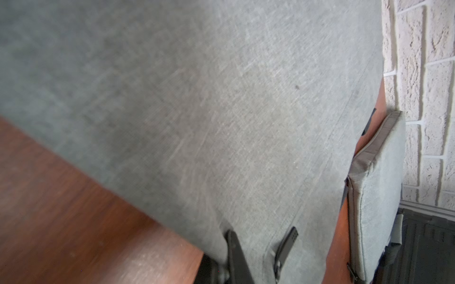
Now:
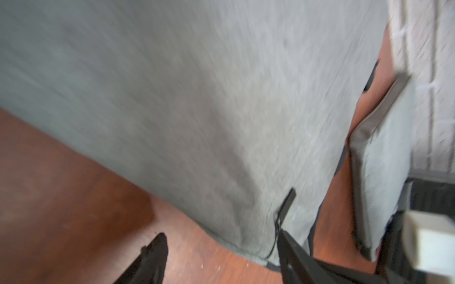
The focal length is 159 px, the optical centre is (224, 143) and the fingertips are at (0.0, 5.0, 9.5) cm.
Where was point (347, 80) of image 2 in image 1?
[348, 124]
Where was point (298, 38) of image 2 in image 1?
[309, 83]
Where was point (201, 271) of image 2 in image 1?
out of view
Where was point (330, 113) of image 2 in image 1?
[332, 154]
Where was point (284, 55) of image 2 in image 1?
[295, 97]
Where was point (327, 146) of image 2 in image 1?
[329, 186]
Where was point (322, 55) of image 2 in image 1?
[328, 101]
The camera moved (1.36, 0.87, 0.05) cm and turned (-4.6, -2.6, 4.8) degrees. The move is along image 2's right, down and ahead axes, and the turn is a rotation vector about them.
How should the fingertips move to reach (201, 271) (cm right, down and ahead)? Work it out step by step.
Same point in image 1: out of view, so can't triangulate
Depth ~ 12.6 cm
Right of the camera ~ -1.8 cm
Down from the camera ~ 9.5 cm
From the fingertips = (right, down, depth) - fingertips = (-1.8, 9.5, 12.6) - (0.0, 5.0, 9.5) = (-1.8, 4.5, 3.1) cm
If I closed now, would that point be between the fingertips? no
